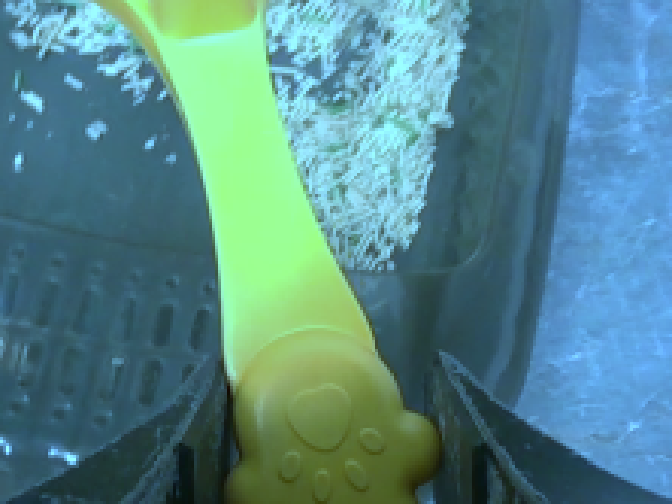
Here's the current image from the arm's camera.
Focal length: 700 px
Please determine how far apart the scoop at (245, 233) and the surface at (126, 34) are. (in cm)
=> 17 cm.
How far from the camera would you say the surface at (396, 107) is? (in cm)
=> 28 cm.
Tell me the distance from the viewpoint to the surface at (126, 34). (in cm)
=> 27 cm.
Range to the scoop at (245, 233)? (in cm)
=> 13 cm.
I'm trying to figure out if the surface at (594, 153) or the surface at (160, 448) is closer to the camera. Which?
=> The surface at (160, 448).
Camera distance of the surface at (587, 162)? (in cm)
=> 31 cm.
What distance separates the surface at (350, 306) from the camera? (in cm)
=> 13 cm.
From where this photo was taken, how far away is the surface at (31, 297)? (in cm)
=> 18 cm.
